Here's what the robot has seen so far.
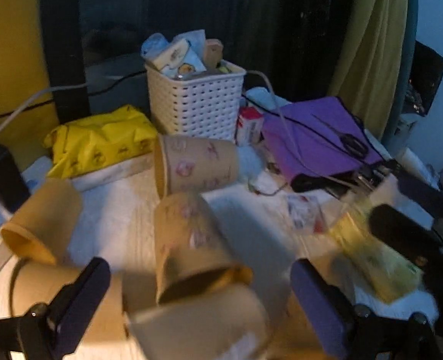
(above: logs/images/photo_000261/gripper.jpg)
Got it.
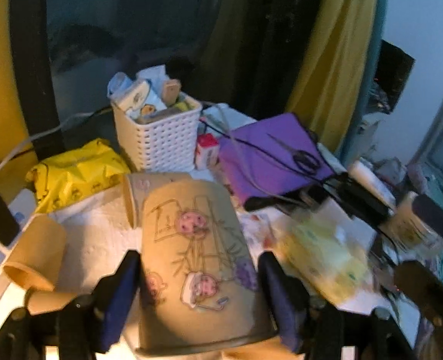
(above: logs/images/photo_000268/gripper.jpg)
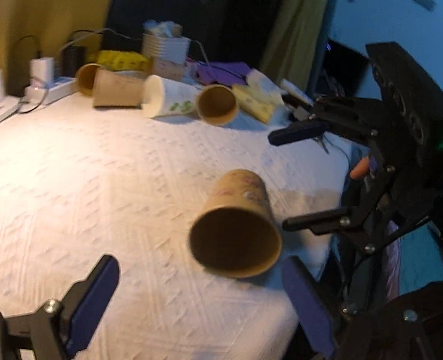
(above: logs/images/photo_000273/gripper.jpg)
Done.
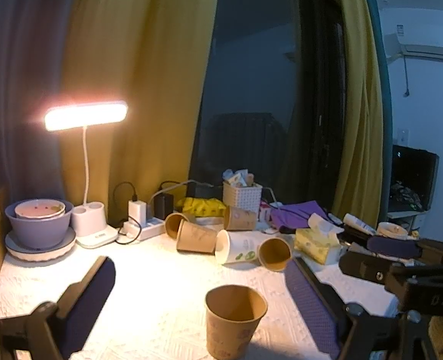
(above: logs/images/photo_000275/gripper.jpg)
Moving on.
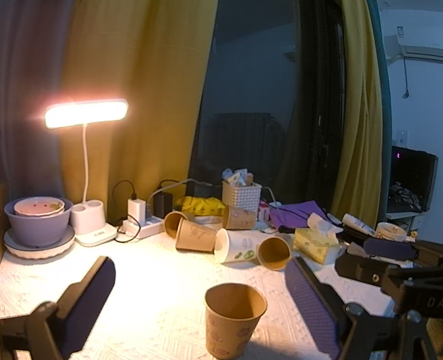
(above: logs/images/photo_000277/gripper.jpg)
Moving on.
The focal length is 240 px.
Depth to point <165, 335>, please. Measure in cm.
25.6
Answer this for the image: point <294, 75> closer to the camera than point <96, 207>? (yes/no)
no
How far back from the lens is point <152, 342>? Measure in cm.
23.8
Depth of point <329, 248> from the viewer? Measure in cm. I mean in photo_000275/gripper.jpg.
48.1
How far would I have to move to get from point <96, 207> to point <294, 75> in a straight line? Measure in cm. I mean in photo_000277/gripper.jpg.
132.2
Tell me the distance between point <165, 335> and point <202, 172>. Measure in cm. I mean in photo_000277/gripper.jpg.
69.1
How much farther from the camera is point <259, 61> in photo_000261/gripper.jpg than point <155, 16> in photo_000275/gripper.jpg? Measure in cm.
33.5
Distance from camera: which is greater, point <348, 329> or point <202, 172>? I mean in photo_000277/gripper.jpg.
point <202, 172>
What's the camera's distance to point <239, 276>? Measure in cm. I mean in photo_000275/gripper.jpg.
43.6
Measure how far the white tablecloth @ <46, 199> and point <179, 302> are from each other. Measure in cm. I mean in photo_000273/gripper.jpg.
16.4
